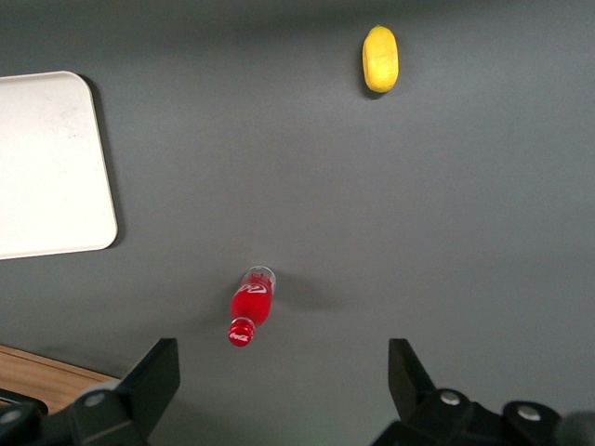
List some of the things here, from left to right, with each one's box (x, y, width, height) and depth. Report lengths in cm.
- white rectangular tray: [0, 72, 117, 187], 55.8 cm
- brown wooden board: [0, 346, 114, 68], 57.7 cm
- red soda bottle: [229, 266, 47, 81], 44.8 cm
- yellow corn toy: [363, 25, 36, 68], 48.3 cm

